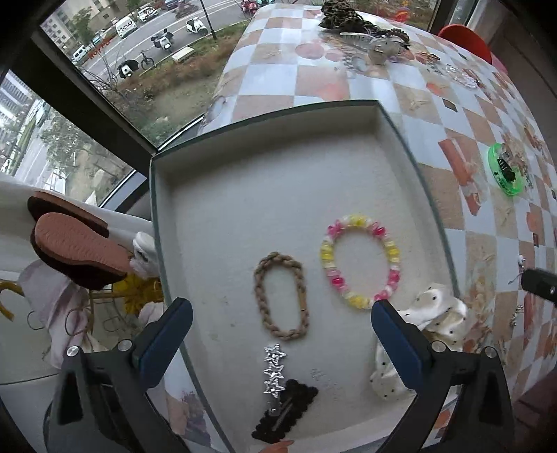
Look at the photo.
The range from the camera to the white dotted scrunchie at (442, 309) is 10cm.
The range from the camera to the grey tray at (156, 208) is 15cm.
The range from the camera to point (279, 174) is 18cm.
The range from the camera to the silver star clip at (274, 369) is 14cm.
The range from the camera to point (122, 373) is 5cm.
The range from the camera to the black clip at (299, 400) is 14cm.
